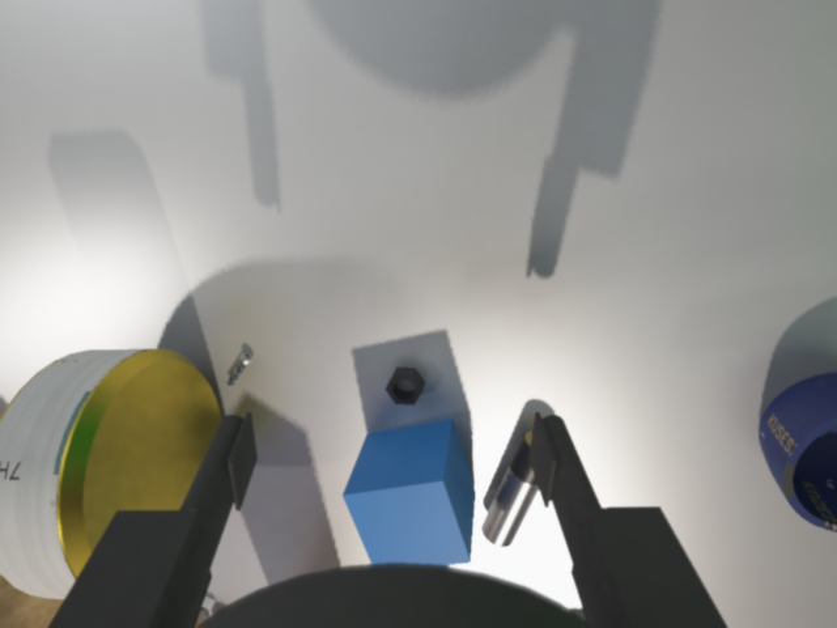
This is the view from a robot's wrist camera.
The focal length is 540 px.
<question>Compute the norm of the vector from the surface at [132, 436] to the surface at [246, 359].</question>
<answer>~5.2 centimeters</answer>
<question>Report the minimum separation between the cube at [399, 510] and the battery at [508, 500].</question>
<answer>~0.6 centimeters</answer>
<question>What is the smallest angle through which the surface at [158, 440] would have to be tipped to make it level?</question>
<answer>~90°</answer>
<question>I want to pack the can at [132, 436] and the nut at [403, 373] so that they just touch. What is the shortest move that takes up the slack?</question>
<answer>~7.3 centimeters</answer>
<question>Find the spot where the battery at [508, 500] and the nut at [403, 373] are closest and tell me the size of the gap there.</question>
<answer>~4.2 centimeters</answer>
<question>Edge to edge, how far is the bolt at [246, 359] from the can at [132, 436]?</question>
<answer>~0.6 centimeters</answer>
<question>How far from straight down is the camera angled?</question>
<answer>~24°</answer>
